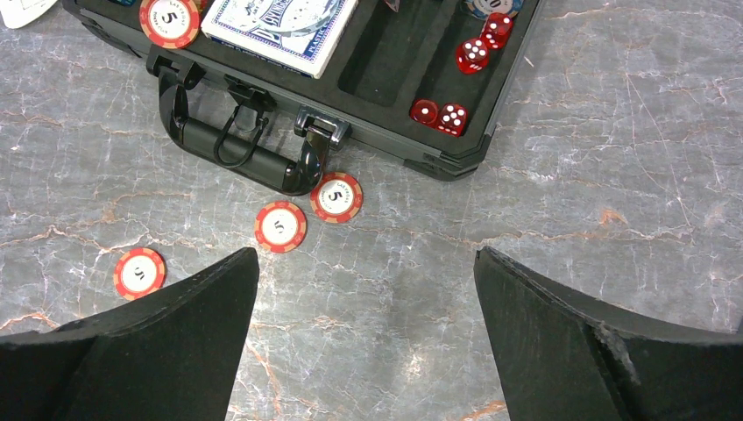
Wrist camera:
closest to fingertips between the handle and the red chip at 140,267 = handle
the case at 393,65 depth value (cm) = 27.7
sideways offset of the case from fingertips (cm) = right: 1.9
